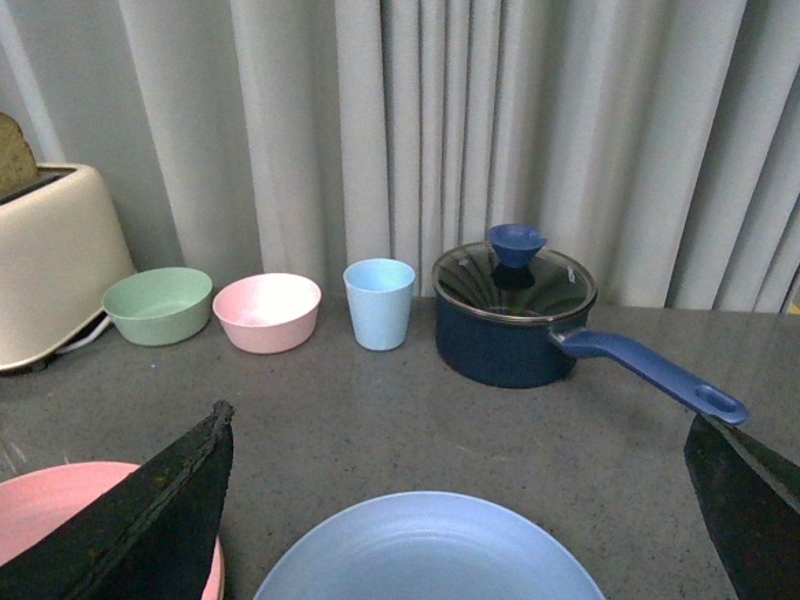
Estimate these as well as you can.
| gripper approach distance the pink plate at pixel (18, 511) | 18.5 centimetres. |
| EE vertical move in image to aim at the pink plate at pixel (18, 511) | Down. |
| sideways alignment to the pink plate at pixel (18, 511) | Left by 28.9 centimetres. |
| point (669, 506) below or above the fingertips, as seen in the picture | Below. |
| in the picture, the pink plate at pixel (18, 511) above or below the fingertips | Below. |
